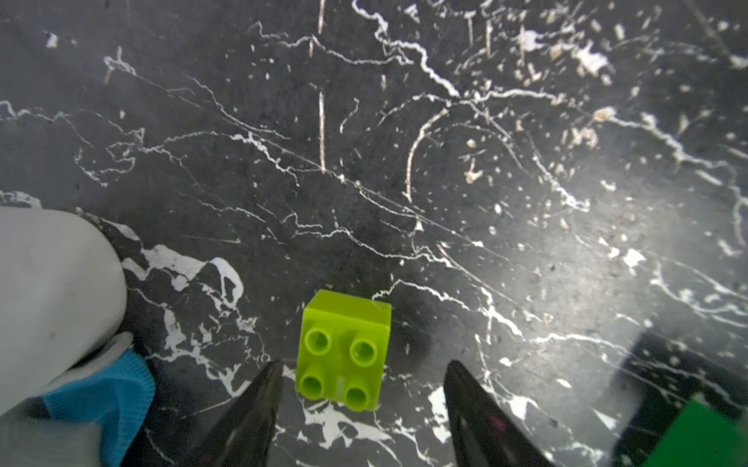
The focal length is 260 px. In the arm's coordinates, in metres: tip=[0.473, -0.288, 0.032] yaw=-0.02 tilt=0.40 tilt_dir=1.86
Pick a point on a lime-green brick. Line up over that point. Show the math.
Lime-green brick: at (343, 352)
Where the gripper would land: (366, 377)
Gap right in the image ≈ -0.007 m
Gap up in the image ≈ 0.012 m
Image right, in the arm's axes = (cos(yaw), sin(yaw)) = (cos(-0.02), sin(-0.02)) = (1.000, -0.020)
Image up, in the arm's axes = (-sin(yaw), cos(yaw)) = (0.020, 1.000)
Move = gap right × image right + gap up × image up = -0.007 × (1.000, -0.020) + 0.012 × (0.020, 1.000) = (-0.007, 0.012) m
New position = tip + move = (0.473, -0.288) + (-0.007, 0.012) = (0.466, -0.276) m
Distance to move = √((-0.007)² + 0.012²) = 0.014 m
Lined up to begin with (within 0.02 m)? 0.014 < 0.02, so yes
